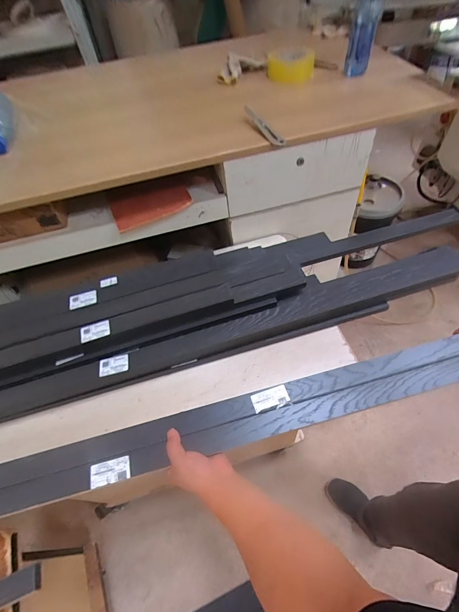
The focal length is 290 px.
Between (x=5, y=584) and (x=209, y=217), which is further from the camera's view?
(x=209, y=217)

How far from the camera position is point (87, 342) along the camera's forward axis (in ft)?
2.059

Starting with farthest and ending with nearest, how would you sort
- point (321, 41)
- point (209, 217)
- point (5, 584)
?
point (321, 41) > point (209, 217) > point (5, 584)

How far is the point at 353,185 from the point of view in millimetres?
836

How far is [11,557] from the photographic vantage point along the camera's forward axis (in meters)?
0.468

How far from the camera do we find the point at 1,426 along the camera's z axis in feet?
1.986

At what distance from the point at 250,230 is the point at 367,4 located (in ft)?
1.822

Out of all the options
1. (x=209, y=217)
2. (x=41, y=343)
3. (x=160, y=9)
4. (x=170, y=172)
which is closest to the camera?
(x=41, y=343)

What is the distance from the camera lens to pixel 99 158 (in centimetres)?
76.1

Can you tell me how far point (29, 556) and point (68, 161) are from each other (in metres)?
0.939

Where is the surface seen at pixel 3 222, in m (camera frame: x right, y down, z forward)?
(-0.513, -0.181, 0.729)

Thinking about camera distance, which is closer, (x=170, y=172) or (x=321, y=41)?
(x=170, y=172)

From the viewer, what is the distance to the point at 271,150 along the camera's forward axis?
28.27 inches

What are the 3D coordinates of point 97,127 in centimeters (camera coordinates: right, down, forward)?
(-34.2, -45.6, 85.7)

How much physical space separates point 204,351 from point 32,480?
0.363 metres

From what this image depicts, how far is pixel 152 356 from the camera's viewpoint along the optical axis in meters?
0.626

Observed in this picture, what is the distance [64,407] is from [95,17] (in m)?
2.404

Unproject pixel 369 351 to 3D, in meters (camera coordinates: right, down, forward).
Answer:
(0.607, 0.204, 1.217)

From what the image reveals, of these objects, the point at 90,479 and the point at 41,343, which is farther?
the point at 41,343

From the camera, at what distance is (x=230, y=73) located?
0.914 meters

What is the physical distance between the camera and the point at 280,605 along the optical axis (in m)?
0.235

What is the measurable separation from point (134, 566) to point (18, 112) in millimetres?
1390

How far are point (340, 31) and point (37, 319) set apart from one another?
3.858 ft
